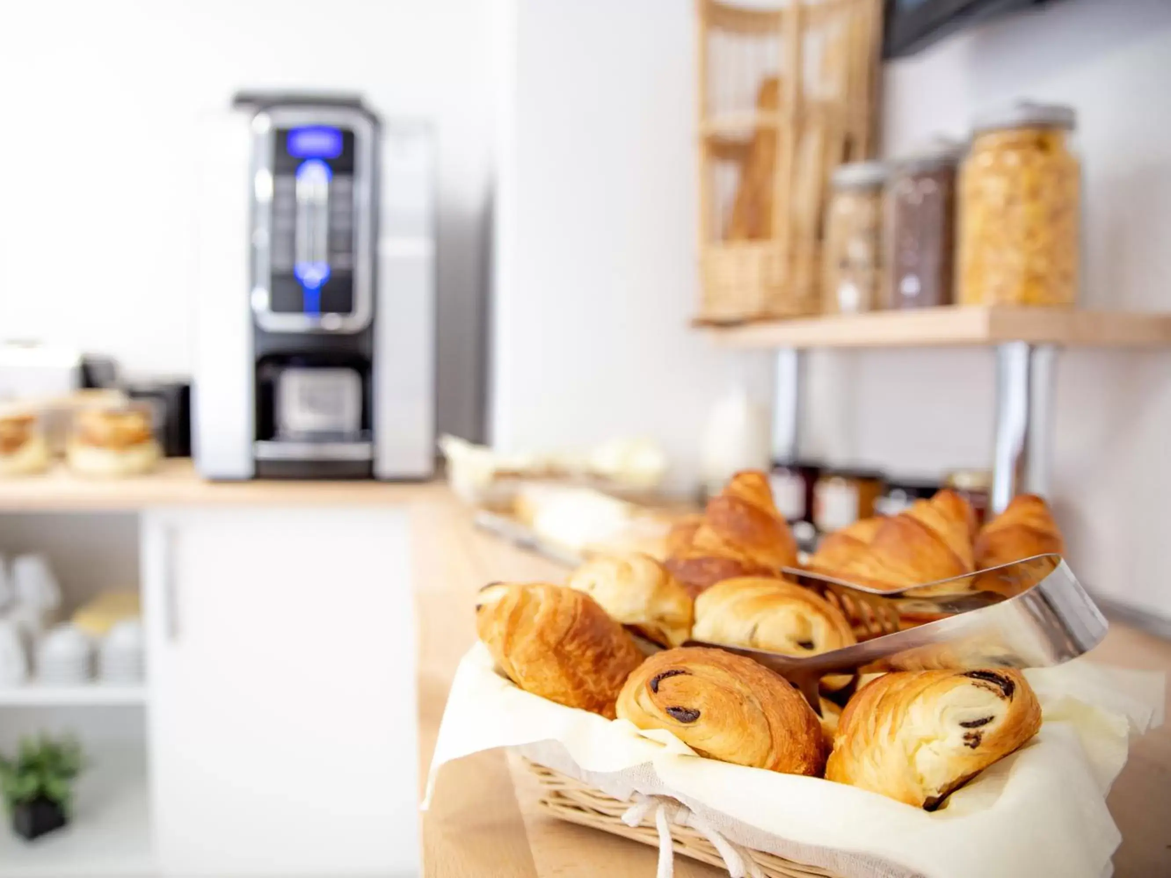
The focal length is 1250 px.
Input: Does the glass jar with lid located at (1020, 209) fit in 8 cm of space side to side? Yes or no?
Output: no
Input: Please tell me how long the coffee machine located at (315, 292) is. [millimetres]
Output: 553 mm
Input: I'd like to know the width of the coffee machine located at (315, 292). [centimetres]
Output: 34.3 cm
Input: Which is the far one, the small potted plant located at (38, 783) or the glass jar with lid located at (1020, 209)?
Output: the small potted plant
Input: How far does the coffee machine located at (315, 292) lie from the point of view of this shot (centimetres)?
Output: 179.7 cm
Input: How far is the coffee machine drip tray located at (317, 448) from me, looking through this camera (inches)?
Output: 71.5 in
